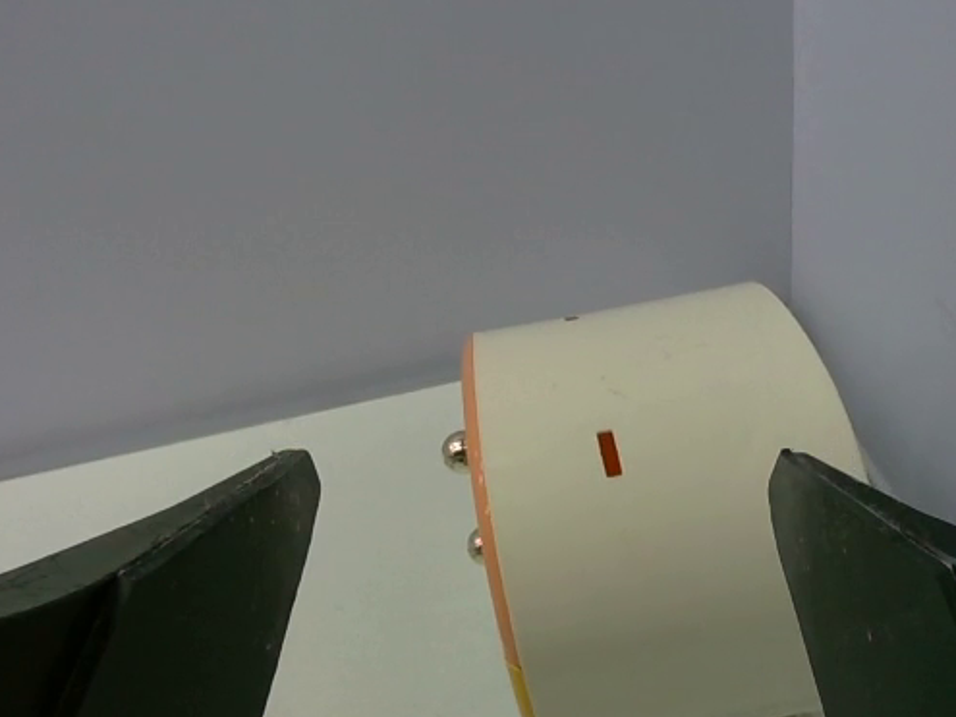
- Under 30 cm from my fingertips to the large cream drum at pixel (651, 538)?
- yes
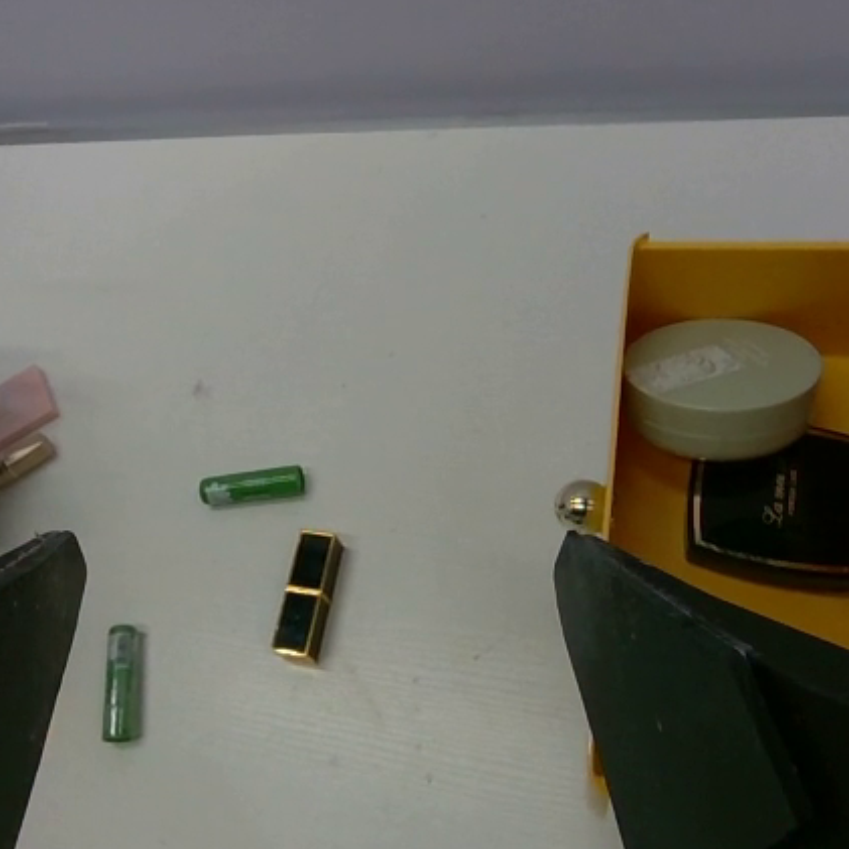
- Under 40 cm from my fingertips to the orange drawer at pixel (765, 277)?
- yes
